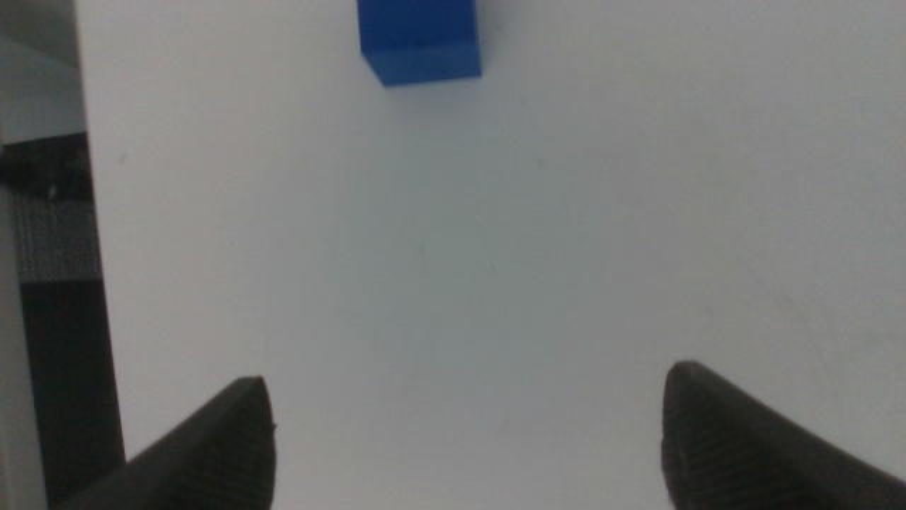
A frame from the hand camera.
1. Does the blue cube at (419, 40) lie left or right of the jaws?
The blue cube at (419, 40)? left.
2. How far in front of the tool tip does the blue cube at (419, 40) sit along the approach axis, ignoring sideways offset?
About 191 mm, forward only.
